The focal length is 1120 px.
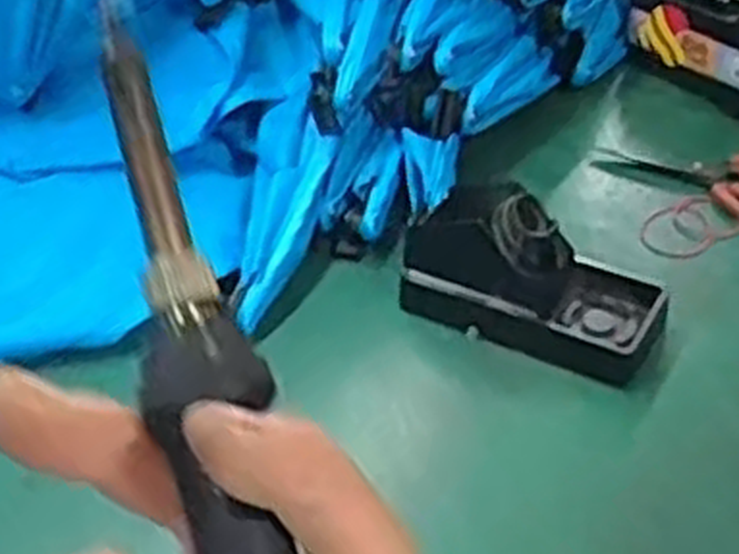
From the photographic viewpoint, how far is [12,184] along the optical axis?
0.74 meters

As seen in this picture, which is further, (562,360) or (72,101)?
(72,101)

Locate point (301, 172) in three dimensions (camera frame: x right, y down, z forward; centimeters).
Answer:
(-4.2, -6.6, 71.1)

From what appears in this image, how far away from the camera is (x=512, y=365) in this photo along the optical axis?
652 millimetres

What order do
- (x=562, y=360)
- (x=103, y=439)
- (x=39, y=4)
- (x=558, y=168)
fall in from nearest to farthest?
(x=103, y=439)
(x=562, y=360)
(x=39, y=4)
(x=558, y=168)

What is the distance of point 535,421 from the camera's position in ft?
2.00

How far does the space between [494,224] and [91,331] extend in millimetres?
244

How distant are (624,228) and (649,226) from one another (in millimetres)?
17

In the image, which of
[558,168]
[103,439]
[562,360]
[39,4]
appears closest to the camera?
[103,439]

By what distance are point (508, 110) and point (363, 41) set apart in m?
0.12

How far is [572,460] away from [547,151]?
0.924ft

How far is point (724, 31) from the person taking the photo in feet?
2.50

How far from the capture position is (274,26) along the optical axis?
0.78 meters

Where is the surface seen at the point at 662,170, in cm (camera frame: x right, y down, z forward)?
(20.0, -7.2, 74.8)

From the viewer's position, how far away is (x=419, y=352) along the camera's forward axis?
65.4cm

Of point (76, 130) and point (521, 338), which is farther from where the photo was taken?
point (76, 130)

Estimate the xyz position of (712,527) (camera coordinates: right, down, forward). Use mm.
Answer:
(174, 127, 555)

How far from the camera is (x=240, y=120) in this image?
2.554 feet

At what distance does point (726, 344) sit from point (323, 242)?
0.863 feet

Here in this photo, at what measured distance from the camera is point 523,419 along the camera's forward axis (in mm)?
613

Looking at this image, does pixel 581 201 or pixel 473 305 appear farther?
pixel 581 201

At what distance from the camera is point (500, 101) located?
0.77 metres

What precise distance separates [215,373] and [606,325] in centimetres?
48.2
